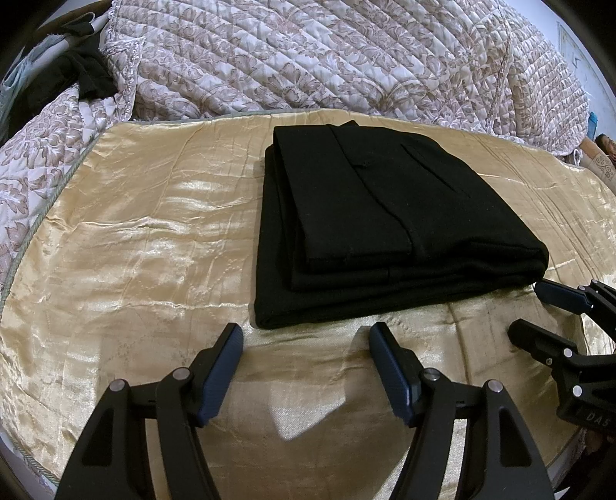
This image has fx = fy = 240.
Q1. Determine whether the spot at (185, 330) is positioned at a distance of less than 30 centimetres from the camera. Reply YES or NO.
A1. YES

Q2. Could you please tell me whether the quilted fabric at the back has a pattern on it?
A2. Yes, the quilted fabric has a pattern on it.

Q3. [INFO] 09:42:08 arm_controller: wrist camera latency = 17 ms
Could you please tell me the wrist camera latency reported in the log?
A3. 17 ms

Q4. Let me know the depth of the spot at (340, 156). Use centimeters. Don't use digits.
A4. Sixteen centimetres

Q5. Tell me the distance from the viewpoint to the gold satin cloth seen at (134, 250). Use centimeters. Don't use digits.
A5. Fifteen centimetres

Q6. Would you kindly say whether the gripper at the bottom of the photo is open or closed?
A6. It is open.

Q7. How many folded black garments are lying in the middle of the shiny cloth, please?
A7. There is one folded black garment in the middle of the cloth.

